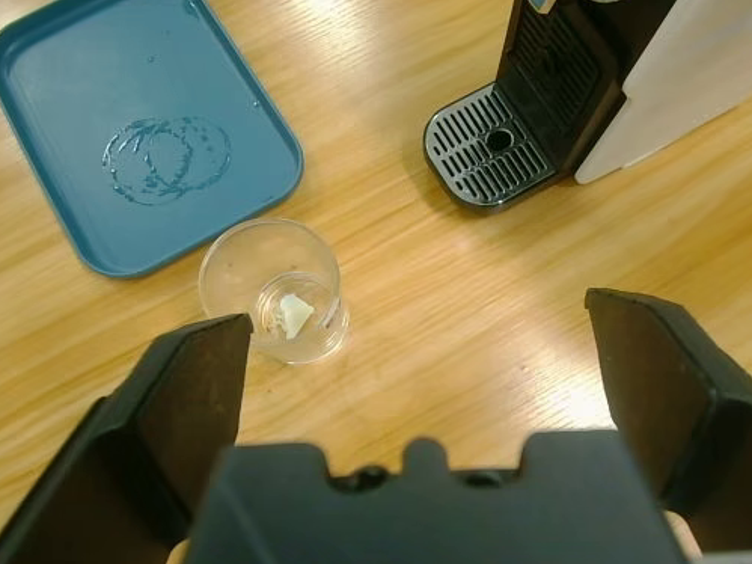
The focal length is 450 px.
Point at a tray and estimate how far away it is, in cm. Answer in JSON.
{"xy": [131, 116], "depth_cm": 33.3}
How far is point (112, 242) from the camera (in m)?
0.316
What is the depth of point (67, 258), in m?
0.312
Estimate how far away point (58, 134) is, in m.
0.327
